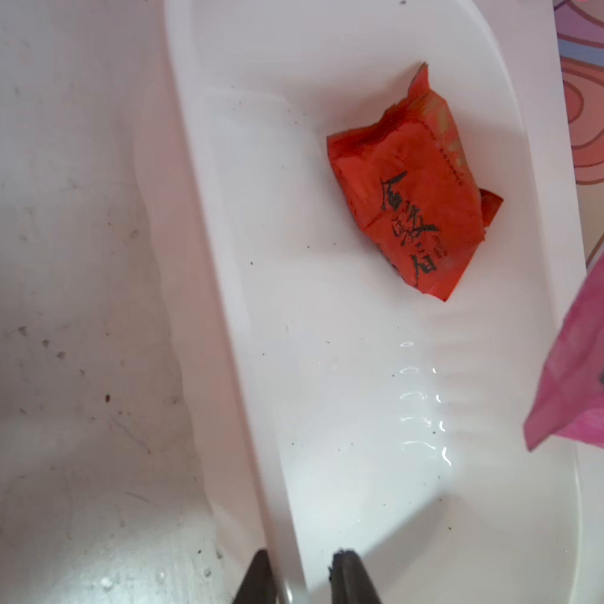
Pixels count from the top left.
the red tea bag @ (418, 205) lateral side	Right.
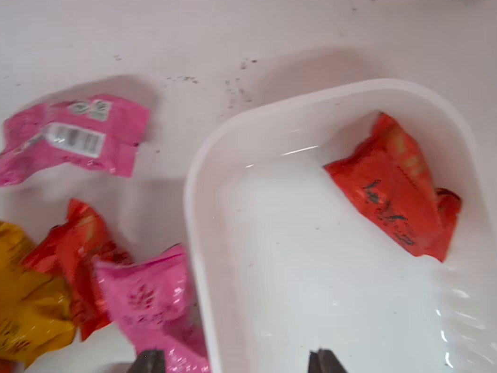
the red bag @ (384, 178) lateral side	Right.
